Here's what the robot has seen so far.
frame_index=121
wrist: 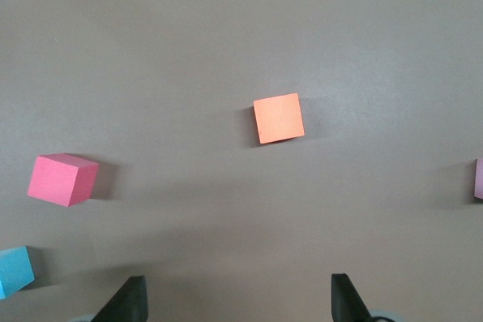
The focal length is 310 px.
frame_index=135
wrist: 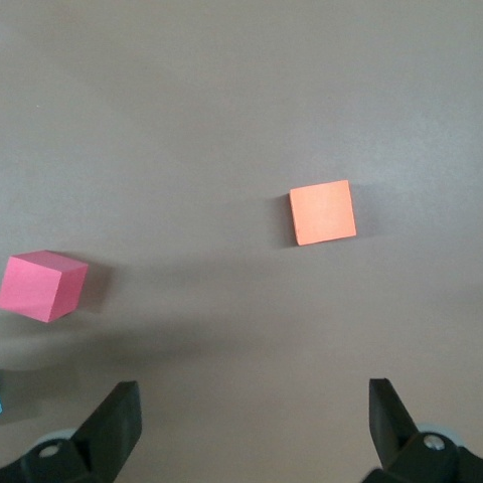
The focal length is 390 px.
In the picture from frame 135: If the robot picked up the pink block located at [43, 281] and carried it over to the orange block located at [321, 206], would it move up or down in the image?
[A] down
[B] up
B
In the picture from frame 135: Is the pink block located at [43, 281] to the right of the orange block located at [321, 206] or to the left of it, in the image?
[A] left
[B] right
A
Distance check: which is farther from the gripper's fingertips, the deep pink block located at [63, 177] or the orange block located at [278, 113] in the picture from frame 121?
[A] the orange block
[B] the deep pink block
B
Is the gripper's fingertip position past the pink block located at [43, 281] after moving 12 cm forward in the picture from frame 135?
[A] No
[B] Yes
A
